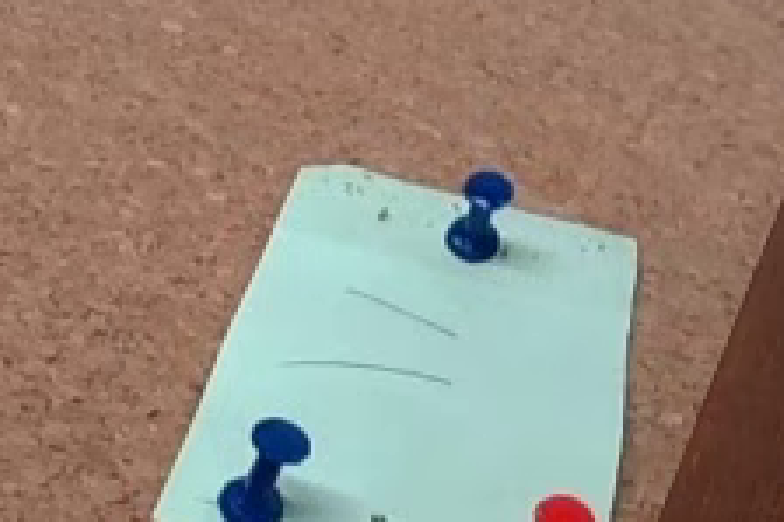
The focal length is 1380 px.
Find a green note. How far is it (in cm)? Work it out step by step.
Position in the image: (414, 362)
Opposite edges: (229, 333), (622, 448)
Size in the image = √((622 - 229)² + (448 - 333)²) = 409 px
Actual size ≈ 5.0 cm
Depth = focal length · actual size / size in the image = 1380 · 5.0 / 409 = 16.9 cm
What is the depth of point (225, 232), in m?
0.192
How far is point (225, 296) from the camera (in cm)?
18.2
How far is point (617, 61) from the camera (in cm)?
23.4
